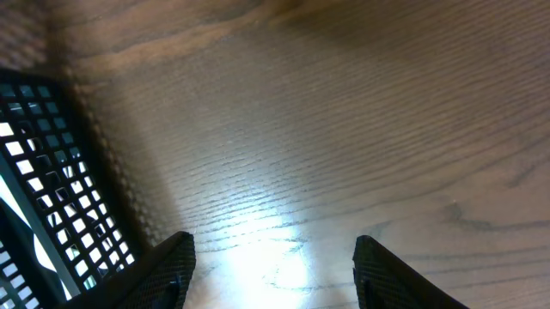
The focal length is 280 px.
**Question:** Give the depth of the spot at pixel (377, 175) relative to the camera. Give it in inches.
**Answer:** About 9.0 inches from the camera.

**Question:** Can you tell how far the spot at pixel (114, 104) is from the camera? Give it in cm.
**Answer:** 22.7 centimeters from the camera.

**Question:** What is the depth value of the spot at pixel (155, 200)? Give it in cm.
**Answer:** I'd say 24.4 centimeters.

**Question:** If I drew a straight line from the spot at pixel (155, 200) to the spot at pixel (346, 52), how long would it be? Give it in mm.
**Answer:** About 201 millimeters apart.

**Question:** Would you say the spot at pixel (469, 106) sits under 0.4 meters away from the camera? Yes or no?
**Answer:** Yes.

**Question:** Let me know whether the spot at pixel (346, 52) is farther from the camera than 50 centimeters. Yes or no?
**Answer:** No.

